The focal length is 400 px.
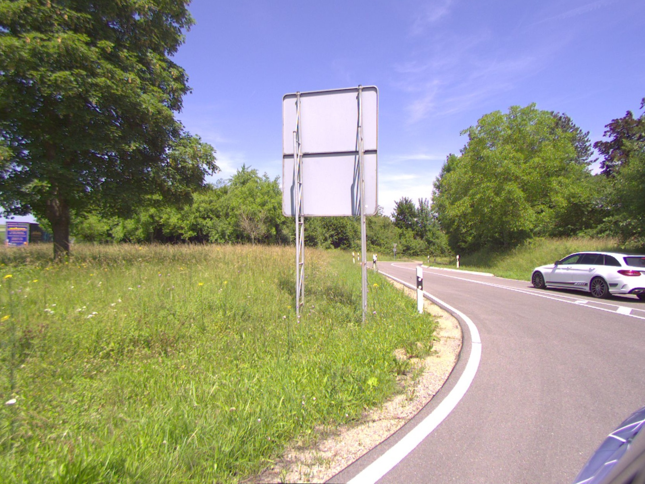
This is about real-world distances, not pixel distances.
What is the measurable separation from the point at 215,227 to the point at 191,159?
3300 cm

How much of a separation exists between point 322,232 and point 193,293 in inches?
1977

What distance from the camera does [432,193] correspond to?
176ft

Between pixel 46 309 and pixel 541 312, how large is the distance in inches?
381

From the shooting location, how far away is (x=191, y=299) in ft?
24.9

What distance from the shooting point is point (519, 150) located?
3140 cm

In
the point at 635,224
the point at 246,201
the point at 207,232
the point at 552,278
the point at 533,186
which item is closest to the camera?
the point at 552,278

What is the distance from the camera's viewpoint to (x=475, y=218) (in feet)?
126

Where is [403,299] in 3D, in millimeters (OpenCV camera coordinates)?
(1898, 1309, 9640)

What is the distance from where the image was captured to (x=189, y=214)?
1719 inches

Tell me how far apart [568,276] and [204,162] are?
43.5ft

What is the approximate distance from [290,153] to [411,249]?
70.3m

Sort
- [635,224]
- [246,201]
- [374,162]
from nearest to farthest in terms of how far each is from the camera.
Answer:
[374,162] < [635,224] < [246,201]

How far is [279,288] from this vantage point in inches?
329

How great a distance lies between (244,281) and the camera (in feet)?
30.0

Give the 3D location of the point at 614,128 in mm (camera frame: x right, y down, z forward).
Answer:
(30957, -11624, 44350)

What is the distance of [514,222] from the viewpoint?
30009 millimetres

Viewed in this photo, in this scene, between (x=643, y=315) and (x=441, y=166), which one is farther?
(x=441, y=166)

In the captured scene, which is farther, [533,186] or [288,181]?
[533,186]

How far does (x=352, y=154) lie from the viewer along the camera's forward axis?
8.18m

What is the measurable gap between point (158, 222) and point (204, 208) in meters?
6.39

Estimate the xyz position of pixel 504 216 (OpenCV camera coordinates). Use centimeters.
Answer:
(1456, -197, 3312)

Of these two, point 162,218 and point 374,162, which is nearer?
point 374,162
